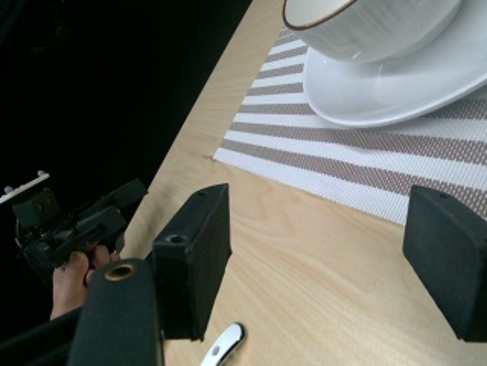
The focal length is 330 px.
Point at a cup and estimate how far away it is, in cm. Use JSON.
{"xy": [358, 31], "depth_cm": 15.7}
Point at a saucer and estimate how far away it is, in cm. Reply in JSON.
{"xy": [375, 95], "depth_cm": 20.4}
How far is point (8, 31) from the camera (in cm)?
81.8
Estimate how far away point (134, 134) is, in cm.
104.7
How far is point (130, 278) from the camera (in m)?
0.06
